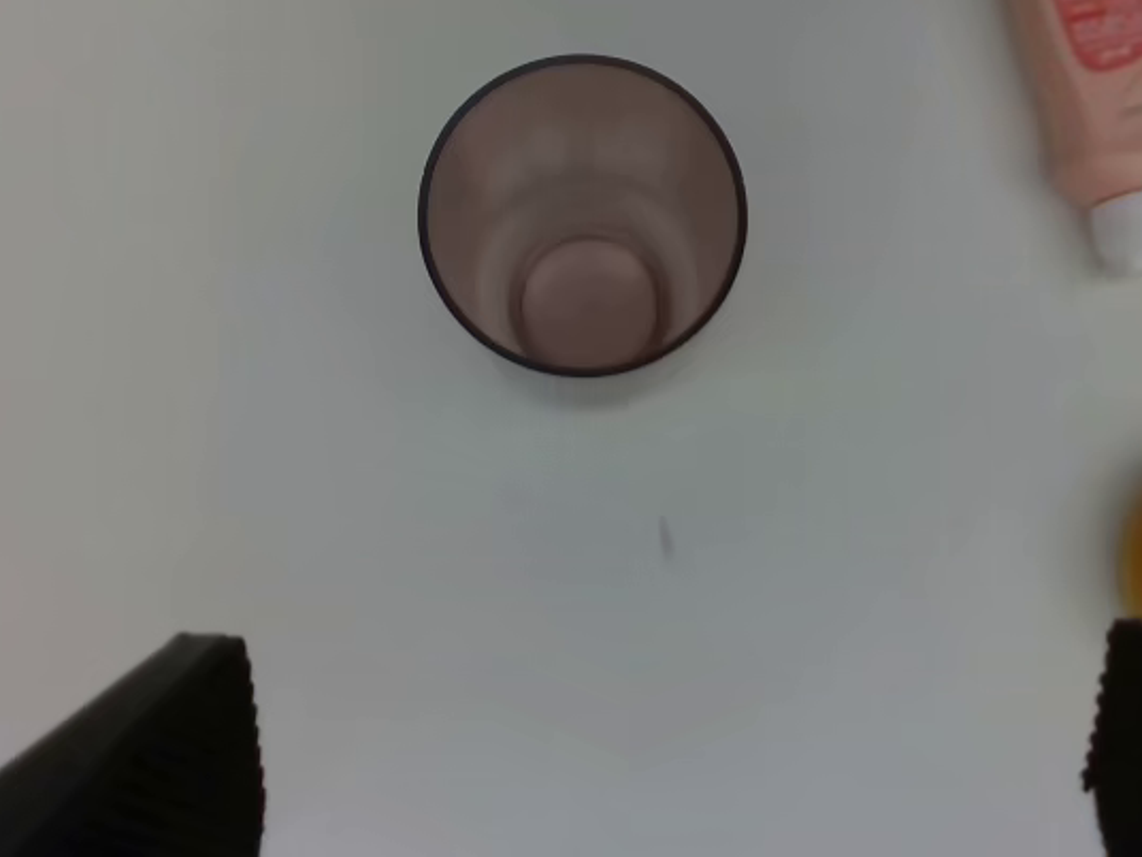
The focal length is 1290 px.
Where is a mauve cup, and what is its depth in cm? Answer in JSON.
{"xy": [582, 197], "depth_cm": 32.5}
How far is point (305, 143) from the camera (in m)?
0.37
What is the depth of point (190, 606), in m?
0.34
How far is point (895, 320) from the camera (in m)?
0.36
